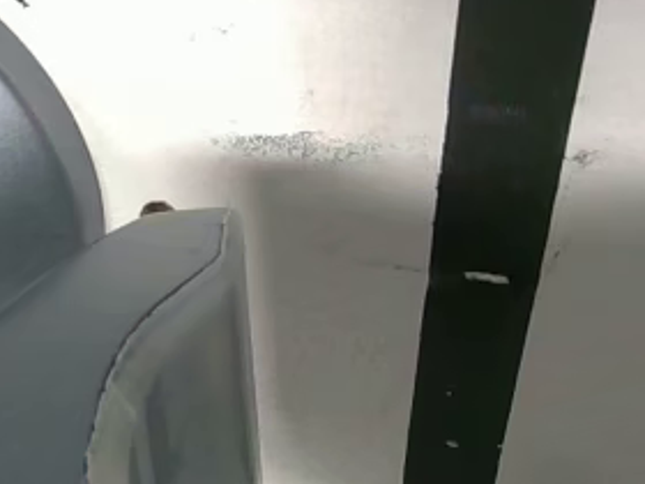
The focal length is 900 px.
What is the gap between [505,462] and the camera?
7.75 inches

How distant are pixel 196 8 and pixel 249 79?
1.5 cm

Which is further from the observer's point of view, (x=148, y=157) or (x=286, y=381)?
(x=286, y=381)

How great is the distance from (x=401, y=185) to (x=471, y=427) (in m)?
0.06

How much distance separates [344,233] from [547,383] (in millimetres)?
52

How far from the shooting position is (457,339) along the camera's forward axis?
0.18 m

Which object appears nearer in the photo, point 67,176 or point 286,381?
point 67,176

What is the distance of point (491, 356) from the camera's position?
18.2cm

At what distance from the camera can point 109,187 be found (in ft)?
0.57

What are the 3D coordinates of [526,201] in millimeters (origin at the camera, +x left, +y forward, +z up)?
(-35, 162, 7)

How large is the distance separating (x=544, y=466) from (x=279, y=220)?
8.1 centimetres

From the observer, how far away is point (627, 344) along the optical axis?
175 millimetres

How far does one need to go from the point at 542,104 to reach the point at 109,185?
0.08 m

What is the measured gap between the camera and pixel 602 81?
0.15 meters

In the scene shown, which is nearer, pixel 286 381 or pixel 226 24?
pixel 226 24

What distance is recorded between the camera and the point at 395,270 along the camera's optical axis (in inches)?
6.85

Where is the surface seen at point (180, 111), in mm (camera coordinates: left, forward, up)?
(26, 162, 23)

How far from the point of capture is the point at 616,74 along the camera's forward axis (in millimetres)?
148

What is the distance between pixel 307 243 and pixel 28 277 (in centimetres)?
5.4

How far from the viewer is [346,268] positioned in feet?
0.57

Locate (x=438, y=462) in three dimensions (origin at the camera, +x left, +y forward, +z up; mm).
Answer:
(-25, 200, -49)
